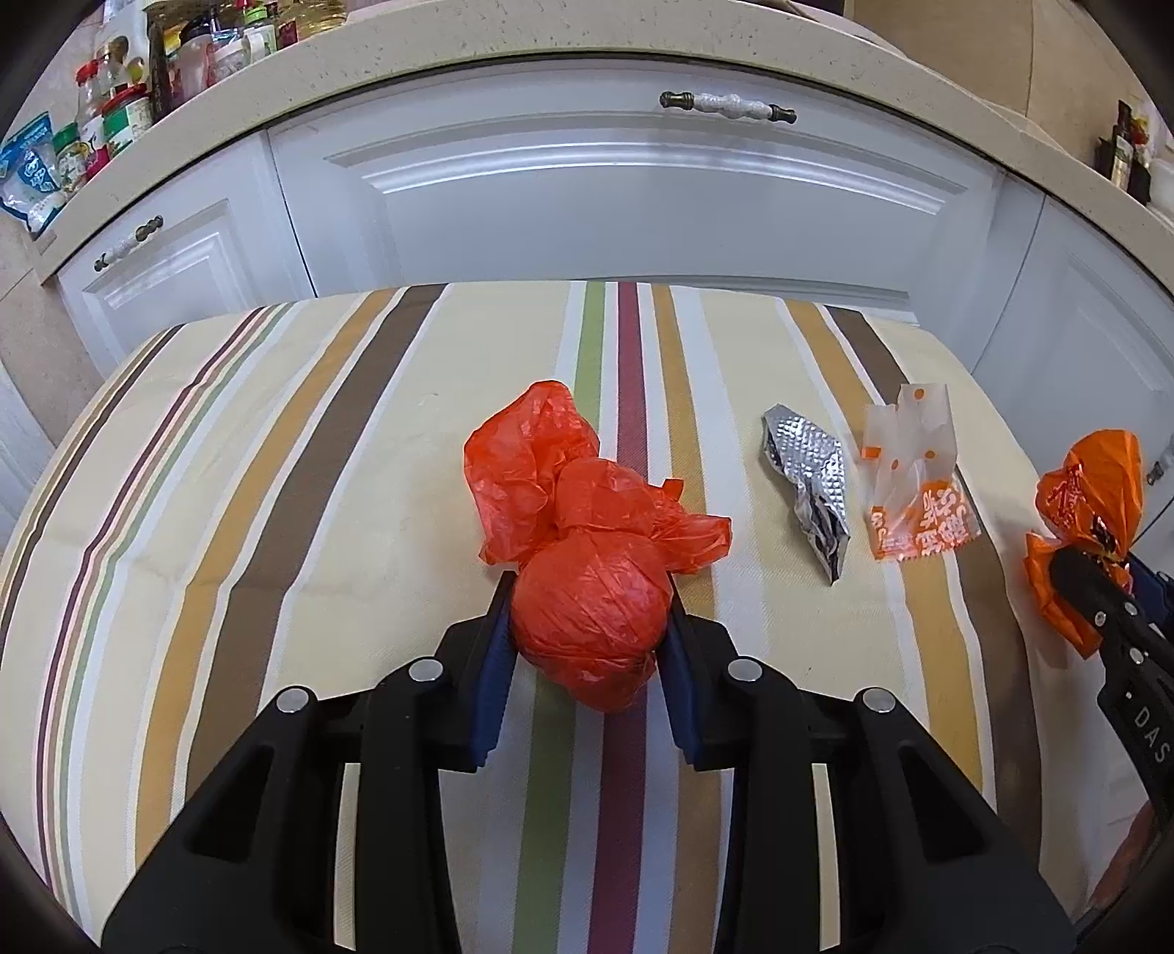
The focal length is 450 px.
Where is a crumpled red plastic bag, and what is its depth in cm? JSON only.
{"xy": [536, 470], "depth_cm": 11.8}
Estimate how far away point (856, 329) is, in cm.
24.5
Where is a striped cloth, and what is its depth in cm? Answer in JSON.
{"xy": [294, 441], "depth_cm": 18.9}
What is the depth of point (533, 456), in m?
0.119
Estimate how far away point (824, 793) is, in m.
0.092
